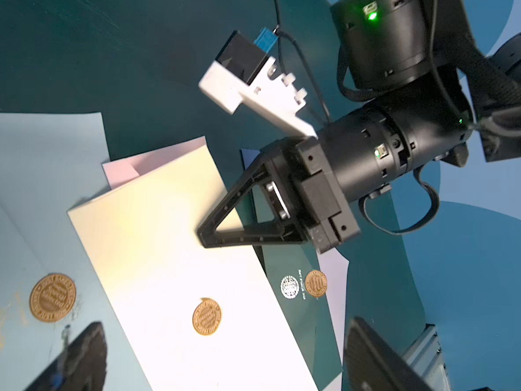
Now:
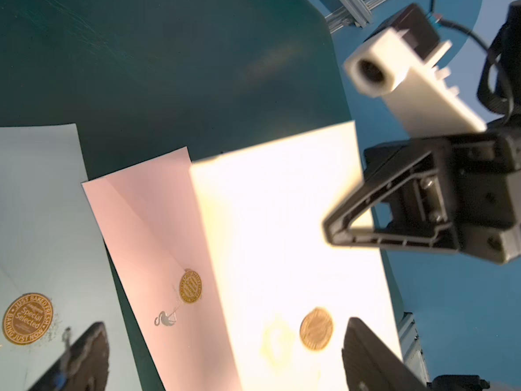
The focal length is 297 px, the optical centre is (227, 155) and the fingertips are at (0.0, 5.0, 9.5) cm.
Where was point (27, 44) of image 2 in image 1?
[56, 38]
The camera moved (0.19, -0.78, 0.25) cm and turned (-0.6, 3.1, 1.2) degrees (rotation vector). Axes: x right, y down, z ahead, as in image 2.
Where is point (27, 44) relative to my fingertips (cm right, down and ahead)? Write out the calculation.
Match in image 1: (56, 38)
Lens distortion: small
Without the rotation = (56, 38) rotated by (0.6, -3.1, -1.2) degrees = (31, 34)
Shift in y = 34 - 44 = -10 px
Pixels from centre = 34 - 155 = -121 px
Depth = (focal length * move down - pixels from centre * move ahead) / shift = (297 * (-0.78) - (-121) * 0.25) / (-10) = (-231.66 - (-30.25)) / (-10) = -201.41 / (-10) = 20.1 cm
Right of the camera ~ -13.5 cm
Down from the camera ~ -7.1 cm
Offset = (right, down, depth) - fingertips = (-13.5, -7.1, 20.1) - (0.0, 5.0, 9.5) = (-13.5, -12.1, 10.6) cm
Between the fingers? no
